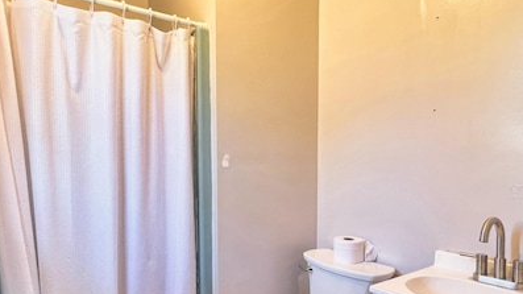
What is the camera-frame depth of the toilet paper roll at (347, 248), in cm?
151.7
